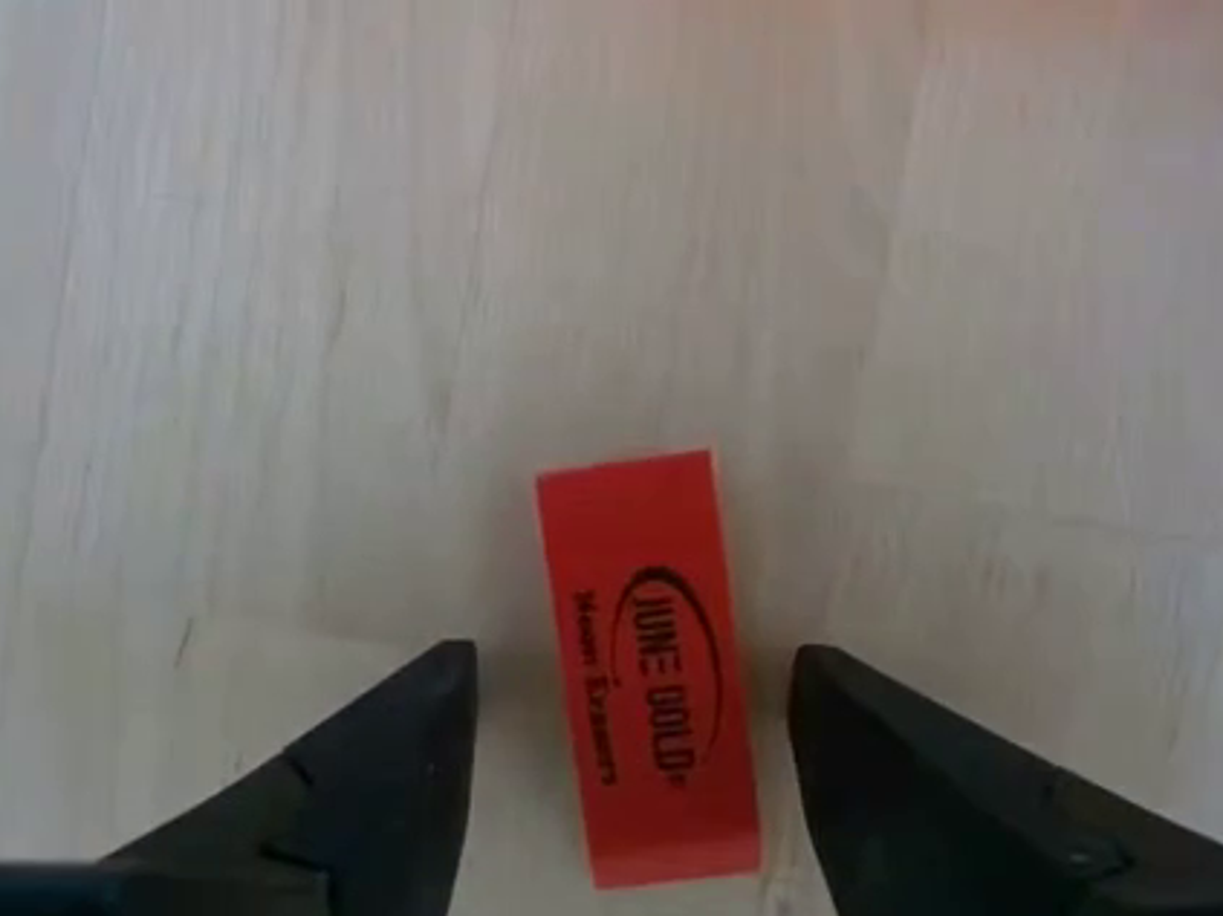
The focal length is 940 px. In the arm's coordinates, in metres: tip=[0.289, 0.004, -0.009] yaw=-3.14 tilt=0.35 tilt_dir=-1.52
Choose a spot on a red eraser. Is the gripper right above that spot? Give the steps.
Red eraser: pixel (651, 703)
Spot straight below the gripper: (638, 693)
Offset right in the image ≈ 0.001 m
Offset up in the image ≈ 0.000 m
Image right, in the arm's axes = (cos(yaw), sin(yaw)) = (cos(-3.14), sin(-3.14)) = (-1.000, -0.002)
Image up, in the arm's axes = (-sin(yaw), cos(yaw)) = (0.002, -1.000)
Move = offset right × image right + offset up × image up = 0.001 × (-1.000, -0.002) + 0.000 × (0.002, -1.000) = (-0.001, 0.000) m
Goal = tip + move = (0.289, 0.004) + (-0.001, 0.000) = (0.288, 0.004) m
Distance to move = √((-0.001)² + 0.000²) = 0.001 m
Lined up (within 0.02 m)? 0.001 < 0.02, so yes
